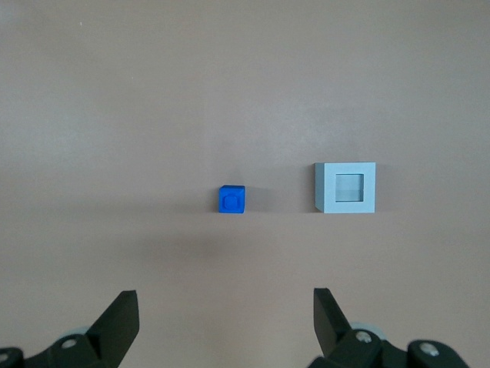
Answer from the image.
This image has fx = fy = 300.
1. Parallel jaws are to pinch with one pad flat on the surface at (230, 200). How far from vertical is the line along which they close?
9°.
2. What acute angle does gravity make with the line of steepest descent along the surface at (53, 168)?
90°.
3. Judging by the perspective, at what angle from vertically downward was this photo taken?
4°.
